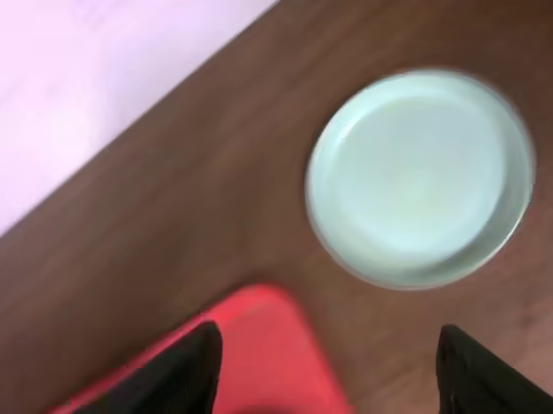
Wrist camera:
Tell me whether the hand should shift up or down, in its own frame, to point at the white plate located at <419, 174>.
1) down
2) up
1)
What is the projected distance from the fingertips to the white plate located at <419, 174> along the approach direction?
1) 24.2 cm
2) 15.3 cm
1)
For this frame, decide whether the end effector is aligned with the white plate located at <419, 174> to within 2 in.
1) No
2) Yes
1)
